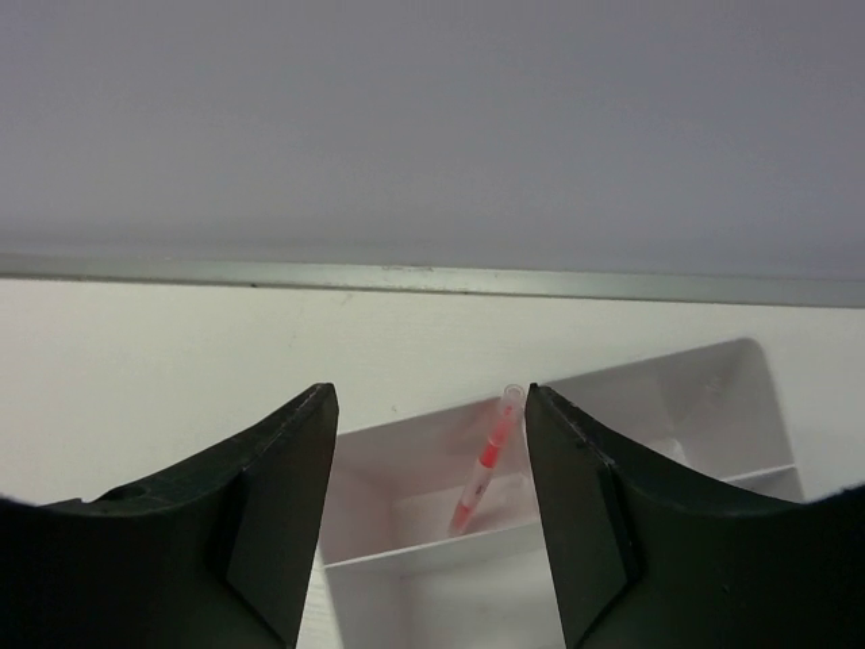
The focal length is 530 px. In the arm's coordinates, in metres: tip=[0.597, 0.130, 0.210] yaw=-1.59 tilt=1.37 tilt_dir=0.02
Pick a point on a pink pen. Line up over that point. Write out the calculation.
Pink pen: at (508, 413)
Going straight down, the gripper lands at: (476, 484)
Error right in the image ≈ 0.019 m
Error up in the image ≈ 0.019 m
Image right, in the arm's axes = (cos(yaw), sin(yaw)) = (cos(-1.59), sin(-1.59)) = (-0.019, -1.000)
Image up, in the arm's axes = (-sin(yaw), cos(yaw)) = (1.000, -0.019)
Move = error right × image right + error up × image up = 0.019 × (-0.019, -1.000) + 0.019 × (1.000, -0.019) = (0.019, -0.019) m
Goal = tip + move = (0.597, 0.130) + (0.019, -0.019) = (0.616, 0.111) m
Length of the move = √(0.019² + (-0.019)²) = 0.027 m
Lined up already (within 0.02 m)? 0.027 ≥ 0.02, so no
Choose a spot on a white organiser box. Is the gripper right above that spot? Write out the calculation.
White organiser box: at (412, 587)
Going straight down, the gripper lands at: (476, 484)
Error right in the image ≈ -0.044 m
Error up in the image ≈ -0.039 m
Image right, in the arm's axes = (cos(yaw), sin(yaw)) = (cos(-1.59), sin(-1.59)) = (-0.019, -1.000)
Image up, in the arm's axes = (-sin(yaw), cos(yaw)) = (1.000, -0.019)
Move = error right × image right + error up × image up = -0.044 × (-0.019, -1.000) + (-0.039) × (1.000, -0.019) = (-0.038, 0.045) m
Goal = tip + move = (0.597, 0.130) + (-0.038, 0.045) = (0.559, 0.175) m
Length of the move = √((-0.038)² + 0.045²) = 0.059 m
Lined up (within 0.02 m)? 0.059 ≥ 0.02, so no
